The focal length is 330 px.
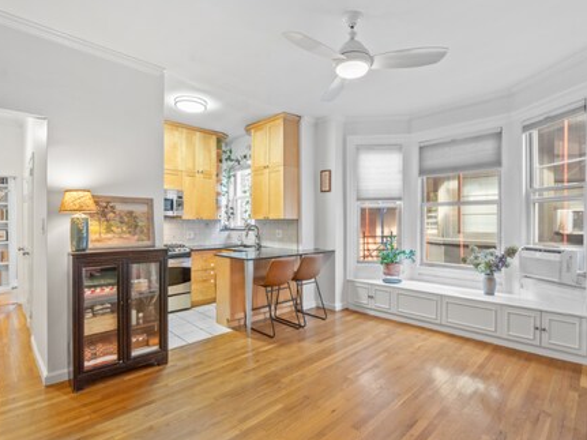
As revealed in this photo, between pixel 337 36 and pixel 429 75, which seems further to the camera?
pixel 429 75

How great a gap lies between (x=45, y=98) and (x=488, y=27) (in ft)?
11.2

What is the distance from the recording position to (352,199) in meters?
4.80

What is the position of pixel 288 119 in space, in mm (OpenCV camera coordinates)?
(-84, -1394, 4642)

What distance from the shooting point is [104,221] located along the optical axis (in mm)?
2810

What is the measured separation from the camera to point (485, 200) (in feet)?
13.2

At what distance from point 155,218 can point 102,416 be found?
1.61 metres

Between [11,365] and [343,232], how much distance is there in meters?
3.87

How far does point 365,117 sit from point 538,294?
117 inches

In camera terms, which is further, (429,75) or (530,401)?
(429,75)

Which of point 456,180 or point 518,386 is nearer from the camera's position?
point 518,386

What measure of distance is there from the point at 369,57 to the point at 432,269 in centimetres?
308

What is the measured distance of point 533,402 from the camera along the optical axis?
93.6 inches

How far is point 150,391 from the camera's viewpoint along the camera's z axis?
2.47 meters

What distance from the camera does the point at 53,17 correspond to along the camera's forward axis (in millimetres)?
2351

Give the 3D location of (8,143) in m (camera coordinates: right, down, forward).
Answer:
(-4.31, -1.15, 4.98)

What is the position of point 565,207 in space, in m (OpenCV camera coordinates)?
(2.64, -0.12, 3.31)

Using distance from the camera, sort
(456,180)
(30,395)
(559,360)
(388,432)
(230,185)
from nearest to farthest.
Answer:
(388,432) < (30,395) < (559,360) < (456,180) < (230,185)

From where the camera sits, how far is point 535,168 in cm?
361

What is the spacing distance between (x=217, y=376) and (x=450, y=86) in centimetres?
371

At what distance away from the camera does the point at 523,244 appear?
12.0 feet

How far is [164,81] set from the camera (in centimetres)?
323

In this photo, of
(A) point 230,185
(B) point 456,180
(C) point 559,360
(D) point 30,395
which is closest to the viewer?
(D) point 30,395
